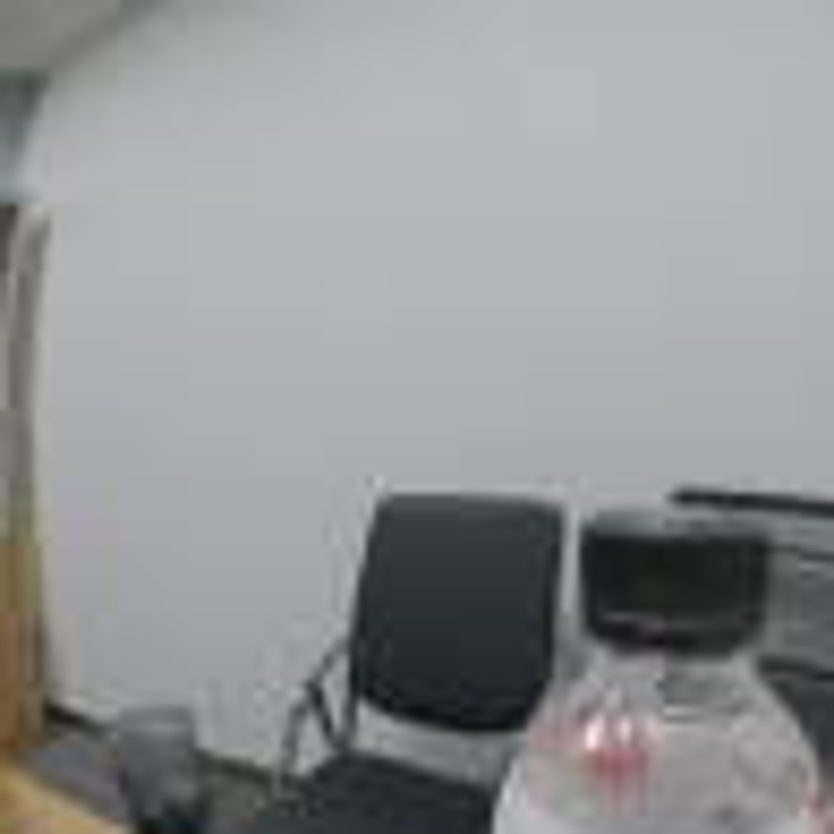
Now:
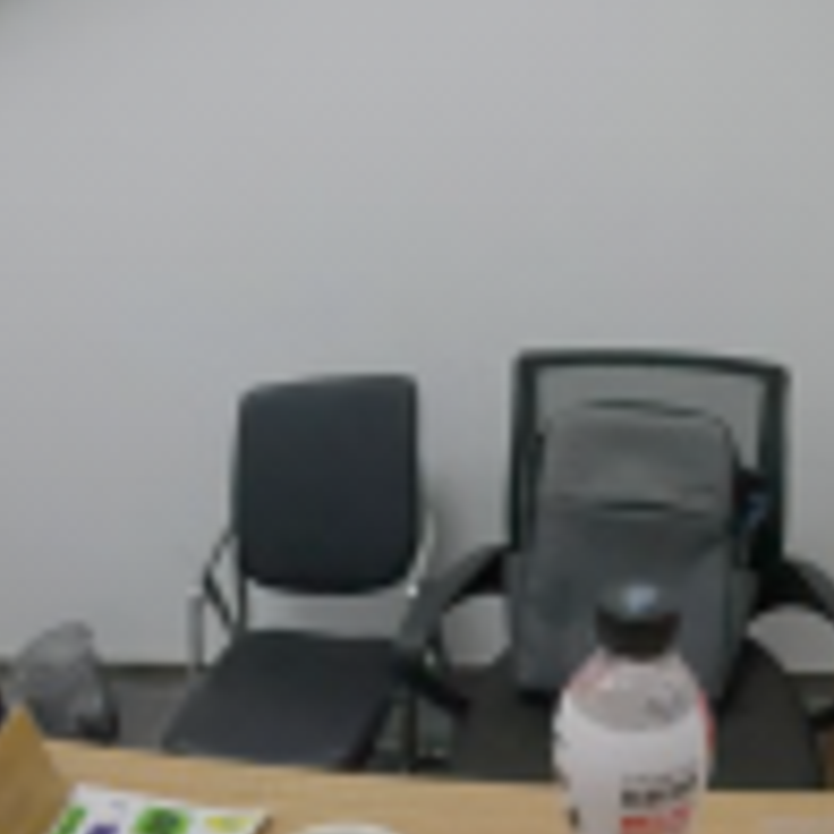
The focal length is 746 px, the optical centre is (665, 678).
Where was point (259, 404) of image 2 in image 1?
[394, 513]
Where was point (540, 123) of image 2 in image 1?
[710, 246]
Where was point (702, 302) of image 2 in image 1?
out of view
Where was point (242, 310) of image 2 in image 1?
[390, 415]
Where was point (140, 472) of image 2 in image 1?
[268, 566]
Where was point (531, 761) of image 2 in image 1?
out of view
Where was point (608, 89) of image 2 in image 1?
[781, 214]
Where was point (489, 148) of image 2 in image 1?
[657, 270]
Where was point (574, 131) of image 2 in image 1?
[746, 258]
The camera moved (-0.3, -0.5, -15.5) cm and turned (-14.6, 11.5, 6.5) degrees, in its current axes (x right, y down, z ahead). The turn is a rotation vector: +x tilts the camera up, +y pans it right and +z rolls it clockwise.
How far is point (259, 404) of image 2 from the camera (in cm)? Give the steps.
Match in image 1: (394, 513)
Lens distortion: too large to triangulate
Depth ≈ 113.8 cm
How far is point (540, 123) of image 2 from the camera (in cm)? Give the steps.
Match in image 1: (710, 246)
Lens distortion: too large to triangulate
Depth ≈ 108.1 cm
